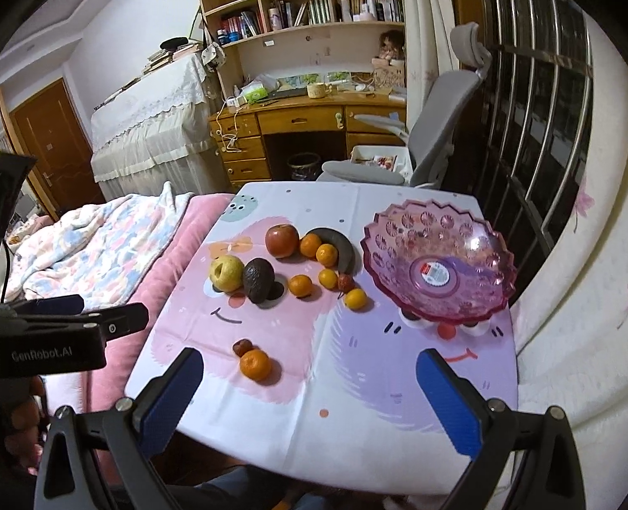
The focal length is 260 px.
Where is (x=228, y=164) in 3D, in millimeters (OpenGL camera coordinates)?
(-563, 610, -1556)

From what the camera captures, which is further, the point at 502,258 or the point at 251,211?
the point at 251,211

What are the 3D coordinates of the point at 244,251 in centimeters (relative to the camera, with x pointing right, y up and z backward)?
(-14.8, 1.0, -53.6)

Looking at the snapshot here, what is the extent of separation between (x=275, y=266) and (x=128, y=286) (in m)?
0.578

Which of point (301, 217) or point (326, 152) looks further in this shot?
point (326, 152)

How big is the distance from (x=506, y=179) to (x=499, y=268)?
0.409 meters

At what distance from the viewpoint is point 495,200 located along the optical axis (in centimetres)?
66.6

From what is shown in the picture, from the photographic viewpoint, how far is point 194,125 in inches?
53.33

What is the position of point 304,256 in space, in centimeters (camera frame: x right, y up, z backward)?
(-1.9, -0.2, -50.2)

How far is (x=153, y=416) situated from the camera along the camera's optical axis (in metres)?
0.064

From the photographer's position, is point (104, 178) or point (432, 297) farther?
point (104, 178)

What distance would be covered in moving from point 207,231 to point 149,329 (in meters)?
0.396

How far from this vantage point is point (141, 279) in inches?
27.66

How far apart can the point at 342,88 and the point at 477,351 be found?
1543 millimetres

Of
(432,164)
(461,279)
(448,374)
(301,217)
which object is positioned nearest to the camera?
(448,374)

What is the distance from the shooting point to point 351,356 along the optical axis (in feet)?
1.149

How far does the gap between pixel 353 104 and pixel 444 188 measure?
60.3cm

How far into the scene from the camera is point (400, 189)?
0.624 meters

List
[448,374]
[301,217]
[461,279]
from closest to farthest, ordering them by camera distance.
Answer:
[448,374] → [461,279] → [301,217]

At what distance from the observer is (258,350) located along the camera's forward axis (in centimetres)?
34.8

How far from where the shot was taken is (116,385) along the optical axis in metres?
0.472

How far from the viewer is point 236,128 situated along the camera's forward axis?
134.4 cm

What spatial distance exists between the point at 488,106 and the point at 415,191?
0.524 meters
